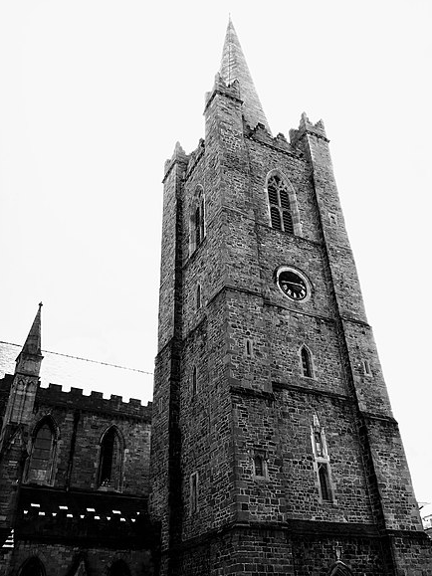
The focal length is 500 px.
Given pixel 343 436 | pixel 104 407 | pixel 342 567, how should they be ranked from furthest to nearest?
pixel 104 407, pixel 343 436, pixel 342 567

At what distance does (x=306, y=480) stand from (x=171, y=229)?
50.5 feet

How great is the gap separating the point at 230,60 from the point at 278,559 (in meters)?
33.6

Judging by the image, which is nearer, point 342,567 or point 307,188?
point 342,567

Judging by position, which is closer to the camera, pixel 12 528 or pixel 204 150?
pixel 12 528

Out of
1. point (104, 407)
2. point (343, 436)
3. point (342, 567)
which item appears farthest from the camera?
point (104, 407)

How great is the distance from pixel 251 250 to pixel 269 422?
7628mm

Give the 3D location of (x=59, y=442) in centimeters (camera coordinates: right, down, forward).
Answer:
(-748, 736, 2395)

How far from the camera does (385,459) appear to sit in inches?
715

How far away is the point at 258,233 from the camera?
22875 millimetres

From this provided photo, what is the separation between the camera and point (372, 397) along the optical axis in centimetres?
1972

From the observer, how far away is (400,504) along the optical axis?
17423mm

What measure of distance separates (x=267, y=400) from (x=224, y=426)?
174cm

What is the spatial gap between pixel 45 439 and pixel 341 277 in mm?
16025

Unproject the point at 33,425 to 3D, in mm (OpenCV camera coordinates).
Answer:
(-8667, 6519, 23838)

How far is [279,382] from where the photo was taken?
1848 cm

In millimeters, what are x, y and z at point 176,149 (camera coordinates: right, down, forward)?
(-2386, -8407, 30633)

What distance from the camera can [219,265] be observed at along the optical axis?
68.2 feet

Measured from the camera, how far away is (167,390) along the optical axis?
71.3 ft

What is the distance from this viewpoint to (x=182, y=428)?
20471 mm

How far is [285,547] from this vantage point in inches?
577

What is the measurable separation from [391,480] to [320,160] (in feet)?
57.0

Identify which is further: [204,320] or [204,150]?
[204,150]
